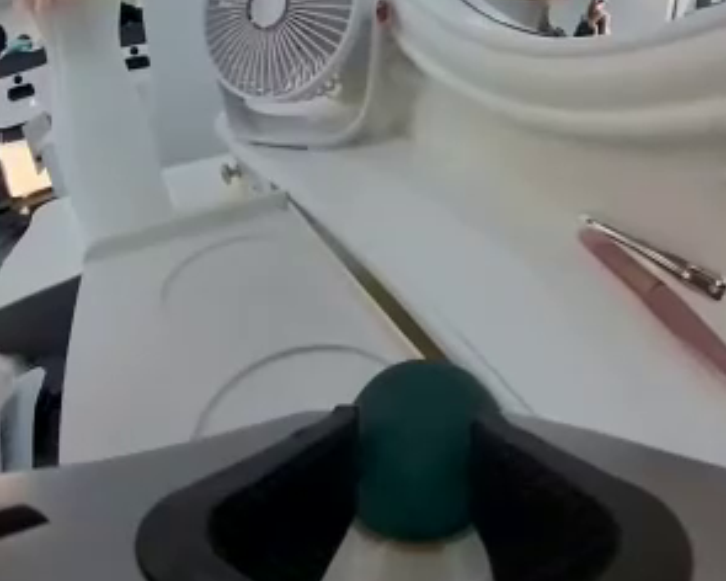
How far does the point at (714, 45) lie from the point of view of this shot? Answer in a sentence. The distance from the camera to the point at (714, 45) comes out to 0.081 m.
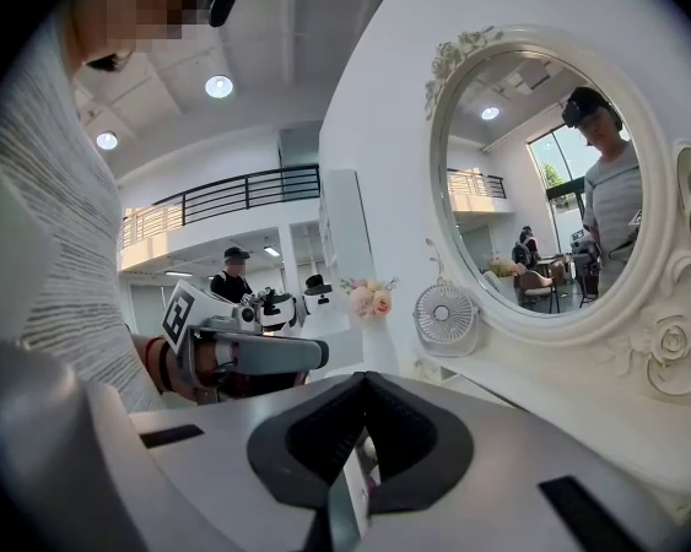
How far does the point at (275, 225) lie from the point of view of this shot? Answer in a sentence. The distance from the camera to the point at (275, 225) comes out to 3.406 m.
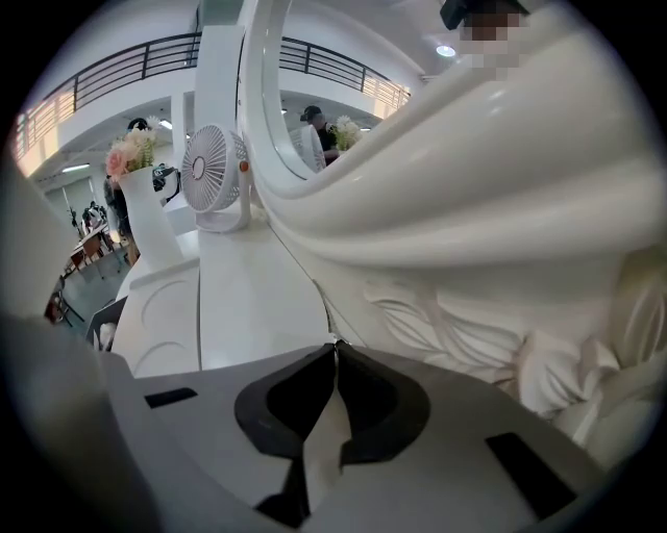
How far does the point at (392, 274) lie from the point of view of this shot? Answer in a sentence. The distance from the camera to the point at (392, 274) comes out to 0.067 m.
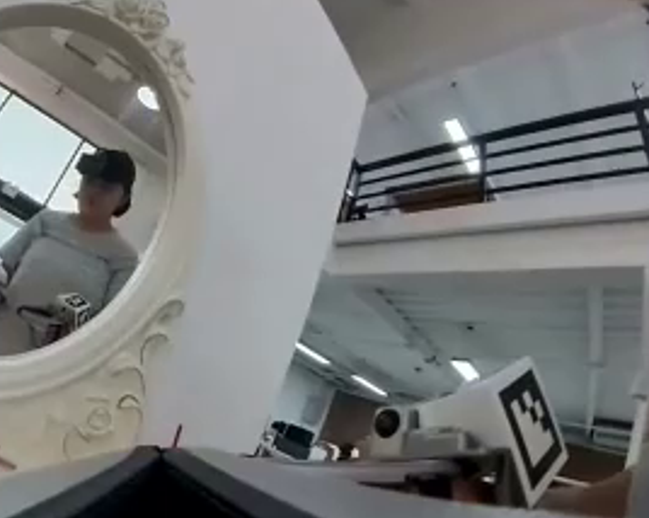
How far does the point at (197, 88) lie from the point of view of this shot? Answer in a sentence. The distance from the camera to the point at (197, 88) comes out to 0.608 m.
